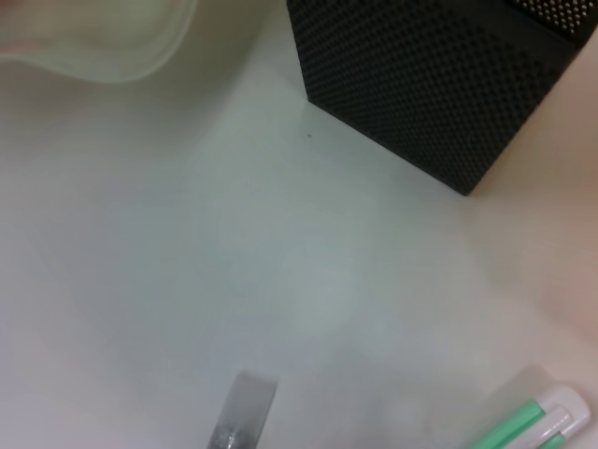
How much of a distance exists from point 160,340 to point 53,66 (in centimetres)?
11.7

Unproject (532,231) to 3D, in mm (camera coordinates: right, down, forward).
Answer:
(79, 2, 200)

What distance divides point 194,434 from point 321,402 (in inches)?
1.77

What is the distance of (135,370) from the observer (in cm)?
20.2

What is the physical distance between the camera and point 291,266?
0.204 m

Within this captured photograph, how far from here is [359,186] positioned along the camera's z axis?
208 millimetres

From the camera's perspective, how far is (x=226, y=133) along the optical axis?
216 mm

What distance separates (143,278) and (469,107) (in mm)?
129

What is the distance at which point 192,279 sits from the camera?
0.206 m

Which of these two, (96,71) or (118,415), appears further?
(96,71)

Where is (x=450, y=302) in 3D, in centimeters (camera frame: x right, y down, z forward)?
(5.1, 2.7, 19.8)

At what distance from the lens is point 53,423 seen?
0.659 feet

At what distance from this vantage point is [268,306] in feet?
0.664

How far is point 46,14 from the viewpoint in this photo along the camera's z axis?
0.230 m

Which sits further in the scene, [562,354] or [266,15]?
[266,15]

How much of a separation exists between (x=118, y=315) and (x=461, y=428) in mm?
126

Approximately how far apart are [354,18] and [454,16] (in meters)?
0.031

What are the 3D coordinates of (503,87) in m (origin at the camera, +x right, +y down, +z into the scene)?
(0.044, -0.031, 0.126)

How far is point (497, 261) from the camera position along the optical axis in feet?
0.653

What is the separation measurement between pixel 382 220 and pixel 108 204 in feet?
0.337
